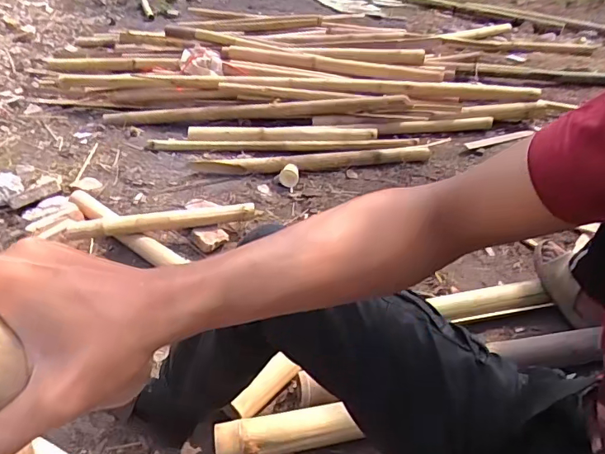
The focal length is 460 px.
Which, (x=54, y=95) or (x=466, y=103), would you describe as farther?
(x=466, y=103)

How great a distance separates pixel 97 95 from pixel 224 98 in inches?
24.54

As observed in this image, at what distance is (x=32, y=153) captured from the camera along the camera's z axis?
1.784m

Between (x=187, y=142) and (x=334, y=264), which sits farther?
(x=187, y=142)

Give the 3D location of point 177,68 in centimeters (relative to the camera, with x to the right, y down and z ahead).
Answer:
(-64.9, -82.2, 235.8)

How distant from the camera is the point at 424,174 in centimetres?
195.2

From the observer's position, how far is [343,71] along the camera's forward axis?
2419 millimetres

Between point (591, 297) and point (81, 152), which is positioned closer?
point (591, 297)

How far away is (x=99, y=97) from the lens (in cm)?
217.6

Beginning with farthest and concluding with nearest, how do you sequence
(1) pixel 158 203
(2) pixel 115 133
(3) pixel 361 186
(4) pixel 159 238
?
(2) pixel 115 133 > (3) pixel 361 186 > (1) pixel 158 203 > (4) pixel 159 238

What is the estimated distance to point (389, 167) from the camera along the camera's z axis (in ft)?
6.357

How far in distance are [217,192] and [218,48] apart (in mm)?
1140

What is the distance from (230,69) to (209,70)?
0.371ft

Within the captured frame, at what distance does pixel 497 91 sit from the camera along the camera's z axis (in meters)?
2.576

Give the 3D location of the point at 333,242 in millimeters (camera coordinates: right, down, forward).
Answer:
(23, 11, 344)

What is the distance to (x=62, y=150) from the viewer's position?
72.46 inches

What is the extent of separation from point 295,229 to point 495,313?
3.523 ft

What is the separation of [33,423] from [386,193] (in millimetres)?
288

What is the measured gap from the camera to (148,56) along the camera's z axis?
254.1 cm

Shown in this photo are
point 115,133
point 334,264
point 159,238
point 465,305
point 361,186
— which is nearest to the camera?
point 334,264

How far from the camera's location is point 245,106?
215.1 centimetres

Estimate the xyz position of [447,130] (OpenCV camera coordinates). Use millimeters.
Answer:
(691, -465, 2281)

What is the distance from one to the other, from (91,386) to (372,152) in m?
1.803
